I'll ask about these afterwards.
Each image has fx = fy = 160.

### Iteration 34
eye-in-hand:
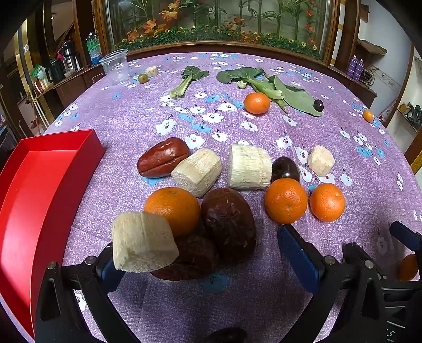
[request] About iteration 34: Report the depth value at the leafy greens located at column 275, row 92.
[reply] about 21 centimeters

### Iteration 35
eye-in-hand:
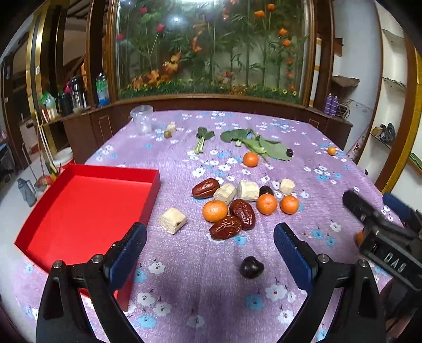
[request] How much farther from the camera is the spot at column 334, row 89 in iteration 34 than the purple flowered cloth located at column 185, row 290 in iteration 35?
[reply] 18 centimeters

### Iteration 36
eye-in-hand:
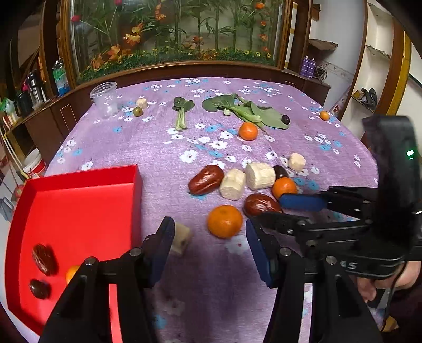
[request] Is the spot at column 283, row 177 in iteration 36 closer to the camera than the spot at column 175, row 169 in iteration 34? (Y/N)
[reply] N
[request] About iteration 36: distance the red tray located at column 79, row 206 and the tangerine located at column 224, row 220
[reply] about 20 centimeters
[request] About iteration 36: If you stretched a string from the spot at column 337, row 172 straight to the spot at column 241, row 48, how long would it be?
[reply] about 133 centimeters
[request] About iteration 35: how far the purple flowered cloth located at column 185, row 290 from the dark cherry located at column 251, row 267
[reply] about 8 centimeters
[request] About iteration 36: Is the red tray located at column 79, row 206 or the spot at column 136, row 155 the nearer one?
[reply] the red tray located at column 79, row 206
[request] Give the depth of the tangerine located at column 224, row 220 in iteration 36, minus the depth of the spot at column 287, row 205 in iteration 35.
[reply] -9 centimeters
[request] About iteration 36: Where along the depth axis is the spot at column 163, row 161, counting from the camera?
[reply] about 24 centimeters
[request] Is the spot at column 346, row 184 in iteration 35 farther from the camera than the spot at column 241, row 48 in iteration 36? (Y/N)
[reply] N
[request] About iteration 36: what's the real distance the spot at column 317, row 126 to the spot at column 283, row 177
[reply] about 30 centimeters
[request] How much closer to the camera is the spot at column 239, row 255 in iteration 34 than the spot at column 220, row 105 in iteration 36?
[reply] 28 centimeters
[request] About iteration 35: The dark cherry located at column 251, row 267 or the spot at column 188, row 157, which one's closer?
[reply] the dark cherry located at column 251, row 267
